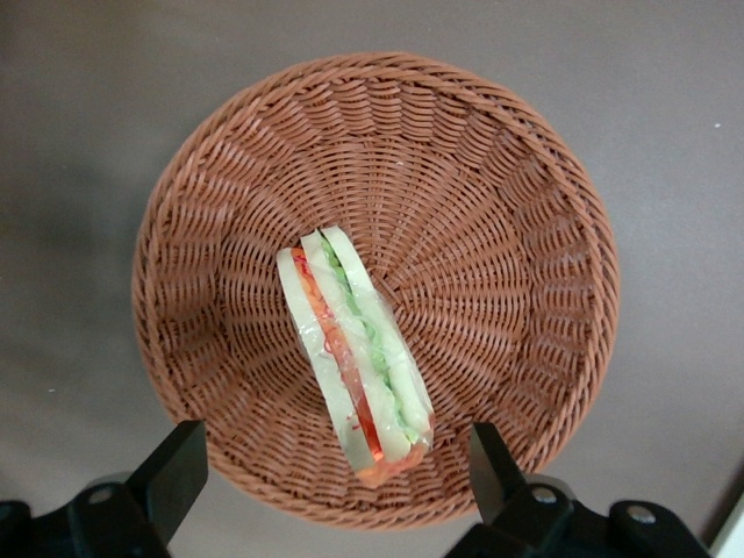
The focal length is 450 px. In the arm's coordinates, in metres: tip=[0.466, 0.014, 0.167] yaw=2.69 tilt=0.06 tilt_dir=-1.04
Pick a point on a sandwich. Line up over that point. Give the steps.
Sandwich: at (356, 349)
Where the gripper would land: (357, 371)
Error right in the image ≈ -0.001 m
Error up in the image ≈ 0.009 m
Image right, in the arm's axes = (cos(yaw), sin(yaw)) = (cos(2.69), sin(2.69)) = (-0.900, 0.436)
Image up, in the arm's axes = (-sin(yaw), cos(yaw)) = (-0.436, -0.900)
Move = error right * image right + error up * image up = -0.001 * (-0.900, 0.436) + 0.009 * (-0.436, -0.900) = (-0.003, -0.009) m
Target = tip + move = (0.466, 0.014) + (-0.003, -0.009) = (0.463, 0.005) m
Distance to move = sqrt((-0.003)^2 + (-0.009)^2) = 0.009 m
Lined up before the move (within 0.02 m)? 0.009 < 0.02, so yes
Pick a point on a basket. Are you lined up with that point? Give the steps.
Basket: at (500, 233)
Where the gripper would land: (357, 371)
Error right in the image ≈ 0.090 m
Error up in the image ≈ 0.067 m
Image right, in the arm's axes = (cos(yaw), sin(yaw)) = (cos(2.69), sin(2.69)) = (-0.900, 0.436)
Image up, in the arm's axes = (-sin(yaw), cos(yaw)) = (-0.436, -0.900)
Move = error right * image right + error up * image up = 0.090 * (-0.900, 0.436) + 0.067 * (-0.436, -0.900) = (-0.110, -0.021) m
Target = tip + move = (0.466, 0.014) + (-0.110, -0.021) = (0.356, -0.007) m
Distance to move = sqrt((-0.110)^2 + (-0.021)^2) = 0.112 m
Lined up (within 0.02 m)? 0.112 >= 0.02, so no
